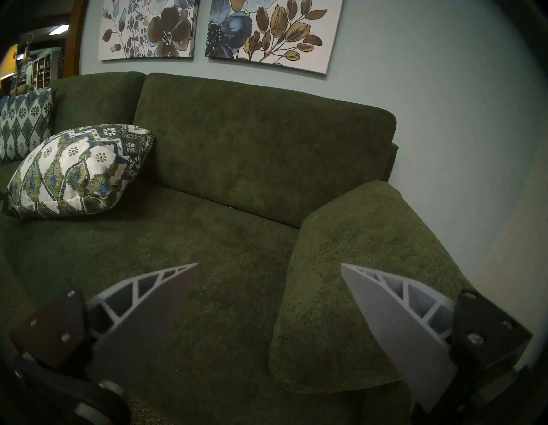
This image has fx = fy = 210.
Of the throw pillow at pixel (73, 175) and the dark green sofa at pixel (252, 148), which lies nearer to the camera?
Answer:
throw pillow
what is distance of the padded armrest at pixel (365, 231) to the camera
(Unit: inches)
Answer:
13.8
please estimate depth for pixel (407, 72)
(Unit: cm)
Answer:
77.7
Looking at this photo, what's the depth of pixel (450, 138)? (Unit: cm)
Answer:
83.5
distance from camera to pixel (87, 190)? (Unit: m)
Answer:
0.449
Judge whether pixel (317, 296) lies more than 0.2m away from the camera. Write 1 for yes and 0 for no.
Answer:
1
